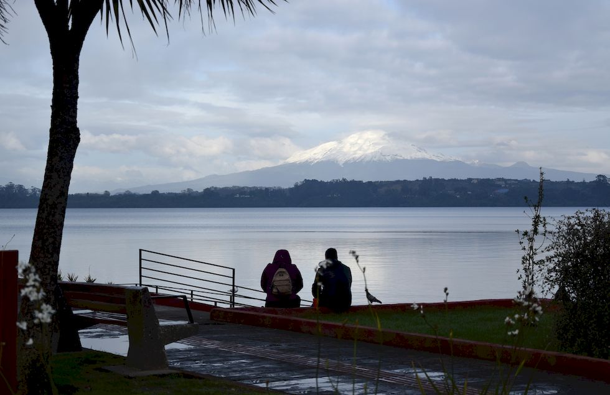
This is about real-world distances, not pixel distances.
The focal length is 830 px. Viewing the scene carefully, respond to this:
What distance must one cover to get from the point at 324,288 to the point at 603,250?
561 cm

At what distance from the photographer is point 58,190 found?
7.91 m

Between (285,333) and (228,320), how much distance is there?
166 cm

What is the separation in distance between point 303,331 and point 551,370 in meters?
3.92

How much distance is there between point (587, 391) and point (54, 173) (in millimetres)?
5397

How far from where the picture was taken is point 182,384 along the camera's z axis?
790 cm

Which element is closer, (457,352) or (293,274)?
(457,352)

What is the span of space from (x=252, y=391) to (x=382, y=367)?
184cm

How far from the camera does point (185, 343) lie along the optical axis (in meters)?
10.9

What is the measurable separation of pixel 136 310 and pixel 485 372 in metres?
3.65

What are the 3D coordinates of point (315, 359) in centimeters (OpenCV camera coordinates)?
(12, 185, 945)

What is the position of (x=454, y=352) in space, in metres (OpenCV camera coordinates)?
(1.72, 1.78, 9.52)

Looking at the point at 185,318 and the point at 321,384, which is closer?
the point at 321,384

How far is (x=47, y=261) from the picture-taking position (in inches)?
314

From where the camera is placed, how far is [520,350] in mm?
7969

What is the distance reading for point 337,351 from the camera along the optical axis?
9945 millimetres

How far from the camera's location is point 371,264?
59.2m

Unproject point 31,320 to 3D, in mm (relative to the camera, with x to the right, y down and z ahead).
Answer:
(-2459, 1108, 7449)

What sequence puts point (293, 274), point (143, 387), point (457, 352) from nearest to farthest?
point (143, 387), point (457, 352), point (293, 274)

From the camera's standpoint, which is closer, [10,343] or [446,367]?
[10,343]

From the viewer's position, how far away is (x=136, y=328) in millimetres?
8578

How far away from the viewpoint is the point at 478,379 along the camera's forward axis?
8086mm

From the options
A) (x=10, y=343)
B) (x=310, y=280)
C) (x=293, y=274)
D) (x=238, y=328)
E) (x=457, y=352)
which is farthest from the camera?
(x=310, y=280)
